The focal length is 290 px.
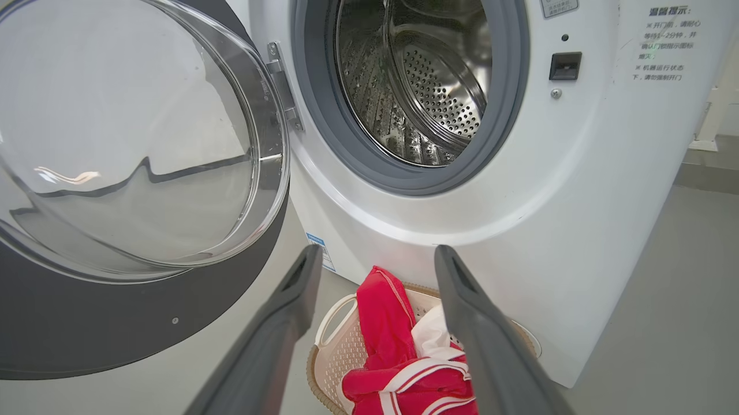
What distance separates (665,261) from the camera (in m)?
0.61

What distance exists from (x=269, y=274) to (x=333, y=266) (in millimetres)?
232

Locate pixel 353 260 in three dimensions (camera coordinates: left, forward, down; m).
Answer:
(0.030, 0.654, 0.070)

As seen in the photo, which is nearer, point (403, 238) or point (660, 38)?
point (660, 38)

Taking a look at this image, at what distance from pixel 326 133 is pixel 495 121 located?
290 millimetres

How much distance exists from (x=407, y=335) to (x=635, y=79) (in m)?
0.44

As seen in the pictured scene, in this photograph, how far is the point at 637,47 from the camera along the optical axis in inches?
7.51

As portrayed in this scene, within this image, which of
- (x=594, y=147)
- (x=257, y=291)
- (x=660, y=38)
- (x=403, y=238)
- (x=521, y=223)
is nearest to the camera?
(x=660, y=38)

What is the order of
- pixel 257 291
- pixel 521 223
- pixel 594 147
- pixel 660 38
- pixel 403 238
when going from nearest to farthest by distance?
pixel 660 38, pixel 594 147, pixel 521 223, pixel 403 238, pixel 257 291

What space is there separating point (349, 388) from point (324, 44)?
0.53m

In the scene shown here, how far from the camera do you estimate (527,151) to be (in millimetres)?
300

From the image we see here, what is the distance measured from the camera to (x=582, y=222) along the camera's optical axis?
28.3 centimetres

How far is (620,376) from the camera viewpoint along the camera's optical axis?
44.8 cm

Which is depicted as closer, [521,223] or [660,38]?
[660,38]

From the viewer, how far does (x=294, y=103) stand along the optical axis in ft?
1.65

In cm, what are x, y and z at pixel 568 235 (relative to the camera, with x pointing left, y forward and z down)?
(-21.8, 30.0, 0.6)

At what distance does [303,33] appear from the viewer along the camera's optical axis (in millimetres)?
409

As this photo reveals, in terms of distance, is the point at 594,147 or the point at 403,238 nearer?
the point at 594,147

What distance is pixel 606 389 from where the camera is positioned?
0.44 metres

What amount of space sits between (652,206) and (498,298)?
22.5 centimetres

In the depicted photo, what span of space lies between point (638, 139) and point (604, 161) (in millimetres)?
29

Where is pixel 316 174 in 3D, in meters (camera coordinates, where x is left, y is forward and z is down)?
(0.099, 0.568, -0.110)

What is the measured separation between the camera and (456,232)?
42.4 cm
